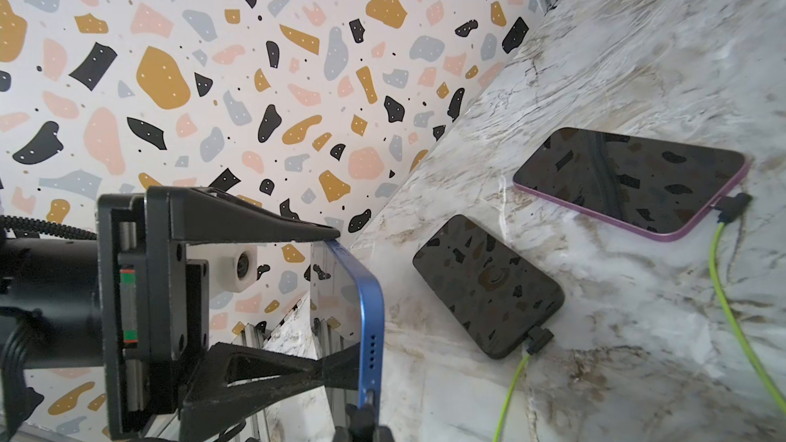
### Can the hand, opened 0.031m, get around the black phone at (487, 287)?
No

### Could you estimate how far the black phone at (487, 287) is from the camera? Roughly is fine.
28cm

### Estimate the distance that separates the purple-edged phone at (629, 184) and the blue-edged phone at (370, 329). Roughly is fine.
26cm

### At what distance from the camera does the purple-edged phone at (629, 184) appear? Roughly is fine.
25cm

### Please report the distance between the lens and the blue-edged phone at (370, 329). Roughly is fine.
10cm

